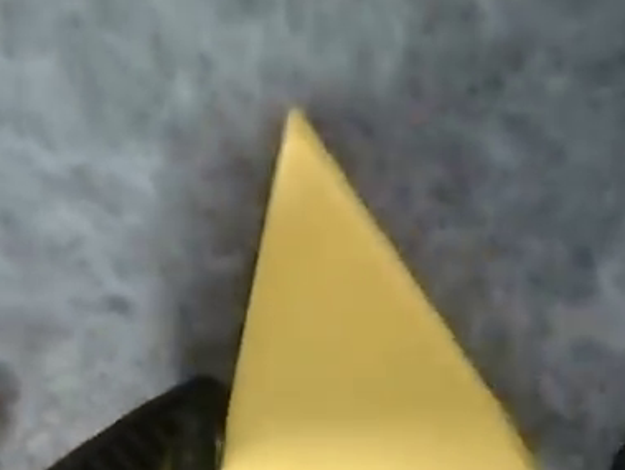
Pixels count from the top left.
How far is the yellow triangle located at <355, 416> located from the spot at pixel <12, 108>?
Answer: I'd say 61 mm.
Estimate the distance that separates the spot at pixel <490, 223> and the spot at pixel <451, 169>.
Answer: ~10 mm
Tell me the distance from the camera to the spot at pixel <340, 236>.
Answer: 94 mm.
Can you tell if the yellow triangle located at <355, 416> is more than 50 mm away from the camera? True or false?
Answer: True.
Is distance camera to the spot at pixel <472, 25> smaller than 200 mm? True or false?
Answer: True.
